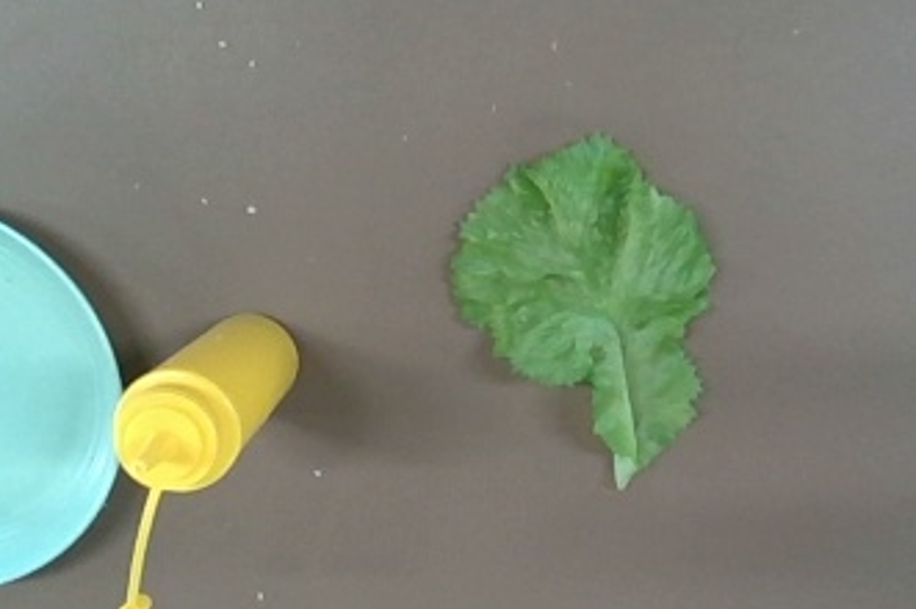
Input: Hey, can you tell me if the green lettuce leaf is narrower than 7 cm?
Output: No.
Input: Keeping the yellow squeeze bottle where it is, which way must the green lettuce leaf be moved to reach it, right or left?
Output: left
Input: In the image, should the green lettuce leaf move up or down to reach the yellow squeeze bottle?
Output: down
